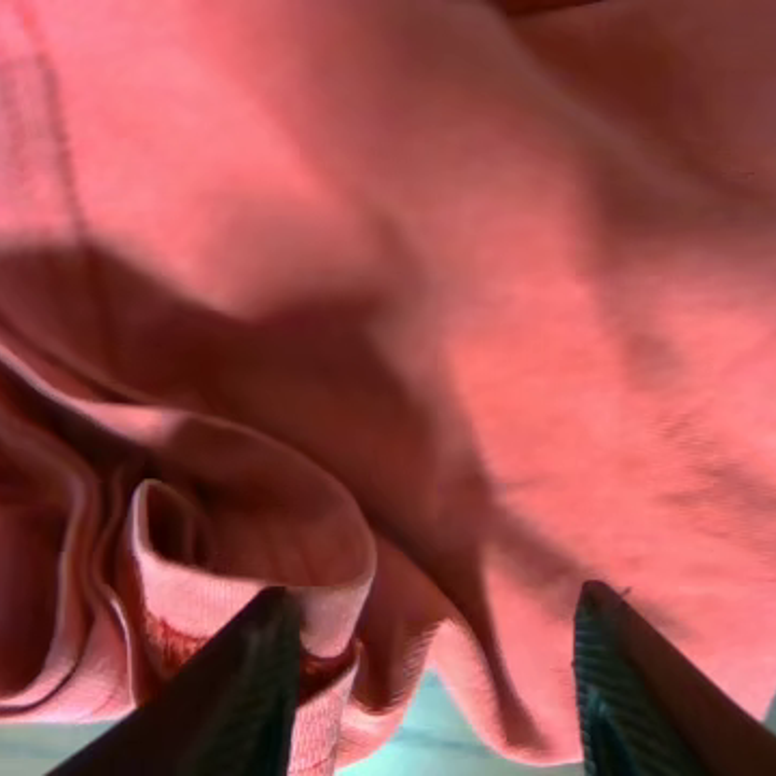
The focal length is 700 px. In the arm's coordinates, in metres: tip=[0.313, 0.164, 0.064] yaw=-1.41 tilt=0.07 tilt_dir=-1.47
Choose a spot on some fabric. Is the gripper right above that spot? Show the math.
Fabric: pixel (373, 302)
Where the gripper would land: (410, 417)
Gap right in the picture ≈ -0.007 m
Gap up in the picture ≈ 0.026 m
Picture right, in the arm's axes = (cos(yaw), sin(yaw)) = (cos(-1.41), sin(-1.41)) = (0.160, -0.987)
Picture up, in the arm's axes = (-sin(yaw), cos(yaw)) = (0.987, 0.160)
Move = gap right × picture right + gap up × picture up = -0.007 × (0.160, -0.987) + 0.026 × (0.987, 0.160) = (0.025, 0.011) m
New position = tip + move = (0.313, 0.164) + (0.025, 0.011) = (0.338, 0.175) m
Distance to move = √(0.025² + 0.011²) = 0.027 m
Lined up (within 0.02 m)? 0.027 ≥ 0.02, so no
